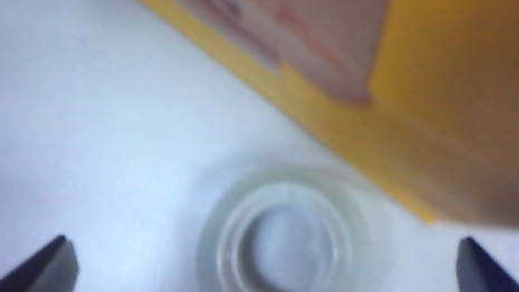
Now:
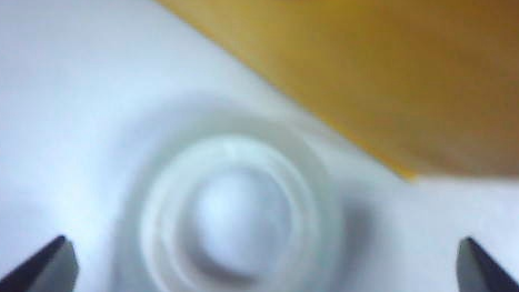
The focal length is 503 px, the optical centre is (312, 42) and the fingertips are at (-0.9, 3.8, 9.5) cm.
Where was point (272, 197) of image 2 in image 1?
[315, 231]
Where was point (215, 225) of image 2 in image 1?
[267, 252]
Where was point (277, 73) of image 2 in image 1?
[327, 135]
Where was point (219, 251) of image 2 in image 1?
[270, 272]
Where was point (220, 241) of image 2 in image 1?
[271, 264]
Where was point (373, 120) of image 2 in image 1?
[400, 176]
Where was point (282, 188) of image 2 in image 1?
[325, 225]
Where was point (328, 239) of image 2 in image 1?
[359, 267]
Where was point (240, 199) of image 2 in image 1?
[288, 231]
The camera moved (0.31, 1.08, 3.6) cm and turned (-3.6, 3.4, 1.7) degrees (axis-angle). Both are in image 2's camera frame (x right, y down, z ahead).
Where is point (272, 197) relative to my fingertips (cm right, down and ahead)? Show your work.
Match in image 1: (315, 231)
Lens distortion: small
Without the rotation = (315, 231) rotated by (3.6, -3.4, -1.7) degrees = (290, 196)
Disparity in x = 290 - 272 = 18 px
Pixels from centre = 290 - 312 = -22 px
Depth = (focal length × move right - pixels from centre × move ahead) / disparity = (503 × 0.31 - (-22) × 3.6) / 18 = (155.93 - (-79.2)) / 18 = 235.13 / 18 = 13.1 cm
Right of the camera = (x - centre x) × depth / focal length = (272 - 312) × 13.1 / 503 = -1.0 cm
Down from the camera = (y - centre y) × depth / focal length = (197 - 42) × 13.1 / 503 = 4.0 cm
Offset = (right, down, depth) - fingertips = (-1.0, 4.0, 13.1) - (-0.9, 3.8, 9.5) = (-0.1, 0.2, 3.6) cm
Between the fingers? no
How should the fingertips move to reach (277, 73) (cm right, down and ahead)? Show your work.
Match in image 1: (327, 135)
Lens distortion: small
Without the rotation = (327, 135) rotated by (3.6, -3.4, -1.7) degrees = (299, 103)
Disparity in y = 103 - 73 = 30 px
Pixels from centre = 103 - 42 = 61 px
Depth = (focal length × move down - pixels from centre × move ahead) / disparity = (503 × 1.08 - 61 × 3.6) / 30 = (543.24 - 219.6) / 30 = 323.64 / 30 = 10.8 cm
Right of the camera = (x - centre x) × depth / focal length = (277 - 312) × 10.8 / 503 = -0.8 cm
Down from the camera = (y - centre y) × depth / focal length = (73 - 42) × 10.8 / 503 = 0.7 cm
Offset = (right, down, depth) - fingertips = (-0.8, 0.7, 10.8) - (-0.9, 3.8, 9.5) = (0.1, -3.1, 1.3) cm
Between the fingers? no
